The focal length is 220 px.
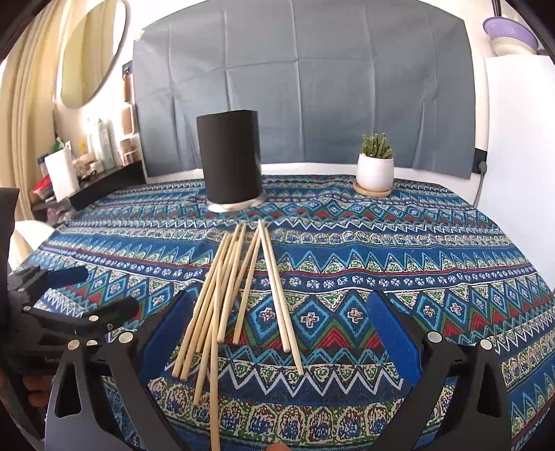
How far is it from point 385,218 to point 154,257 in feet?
1.103

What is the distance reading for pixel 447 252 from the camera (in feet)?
0.706

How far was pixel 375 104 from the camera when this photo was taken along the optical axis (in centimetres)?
48.5

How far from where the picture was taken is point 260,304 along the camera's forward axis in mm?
178

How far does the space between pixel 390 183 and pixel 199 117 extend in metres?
0.367

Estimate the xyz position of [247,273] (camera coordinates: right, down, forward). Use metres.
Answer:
(-0.030, 0.049, 0.216)

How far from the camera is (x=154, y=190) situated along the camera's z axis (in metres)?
0.521

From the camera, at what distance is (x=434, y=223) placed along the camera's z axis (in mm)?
285

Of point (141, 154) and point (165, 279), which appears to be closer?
point (165, 279)

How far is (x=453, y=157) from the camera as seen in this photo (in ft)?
1.626

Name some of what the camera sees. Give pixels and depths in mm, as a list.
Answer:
- wooden sticks [247, 285]: 197 mm

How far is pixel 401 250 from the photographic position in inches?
9.15

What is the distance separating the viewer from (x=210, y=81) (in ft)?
1.696

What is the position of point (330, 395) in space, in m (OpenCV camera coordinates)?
(0.034, 0.106, 0.102)

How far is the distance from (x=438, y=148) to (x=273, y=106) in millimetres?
513

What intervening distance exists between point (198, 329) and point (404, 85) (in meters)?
0.700

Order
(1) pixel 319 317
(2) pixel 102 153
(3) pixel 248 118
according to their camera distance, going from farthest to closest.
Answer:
1. (2) pixel 102 153
2. (3) pixel 248 118
3. (1) pixel 319 317

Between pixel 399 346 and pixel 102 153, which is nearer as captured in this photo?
pixel 399 346
